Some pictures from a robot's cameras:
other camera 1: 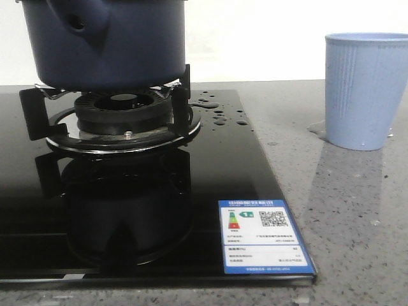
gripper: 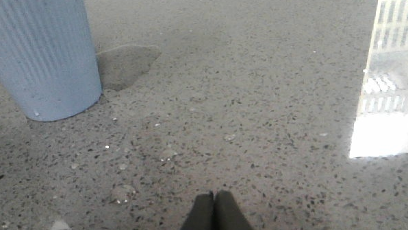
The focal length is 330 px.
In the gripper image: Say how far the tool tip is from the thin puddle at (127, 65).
about 20.7cm
